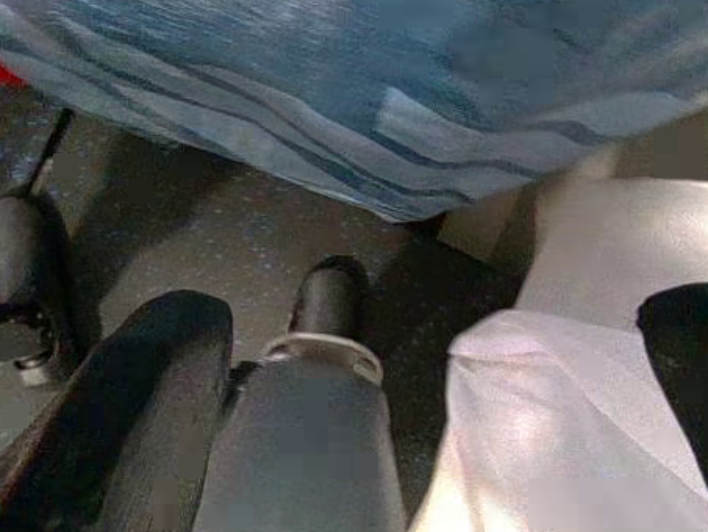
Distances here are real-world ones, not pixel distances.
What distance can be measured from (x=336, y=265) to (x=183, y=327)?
539mm

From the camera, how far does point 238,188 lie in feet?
1.997

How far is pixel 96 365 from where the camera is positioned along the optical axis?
72 mm

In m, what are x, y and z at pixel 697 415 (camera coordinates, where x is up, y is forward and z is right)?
(-0.021, 0.090, 0.049)

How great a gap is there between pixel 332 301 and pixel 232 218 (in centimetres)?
12.6

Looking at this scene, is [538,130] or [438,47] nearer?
[438,47]

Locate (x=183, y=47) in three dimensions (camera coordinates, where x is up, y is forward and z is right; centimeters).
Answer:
(7.6, 21.8, -5.9)

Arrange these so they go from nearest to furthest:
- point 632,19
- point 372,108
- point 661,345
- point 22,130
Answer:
point 661,345
point 632,19
point 372,108
point 22,130

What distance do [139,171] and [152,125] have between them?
28.1cm

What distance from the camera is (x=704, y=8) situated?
0.465 ft

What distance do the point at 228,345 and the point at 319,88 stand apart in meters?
0.130

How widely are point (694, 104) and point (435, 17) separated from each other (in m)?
0.114

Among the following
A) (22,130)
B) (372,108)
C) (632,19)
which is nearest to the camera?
(632,19)

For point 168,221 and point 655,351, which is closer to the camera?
point 655,351

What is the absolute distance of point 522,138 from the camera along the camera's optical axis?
237 millimetres

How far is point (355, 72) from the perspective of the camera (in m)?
0.193

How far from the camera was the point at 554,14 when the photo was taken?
5.72 inches

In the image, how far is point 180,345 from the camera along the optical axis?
0.079 m

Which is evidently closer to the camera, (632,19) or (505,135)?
(632,19)

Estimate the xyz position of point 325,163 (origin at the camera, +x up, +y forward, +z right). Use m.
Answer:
(0.050, 0.311, -0.014)

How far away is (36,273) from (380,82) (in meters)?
0.501

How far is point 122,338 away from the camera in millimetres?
78

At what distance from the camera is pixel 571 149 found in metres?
0.256
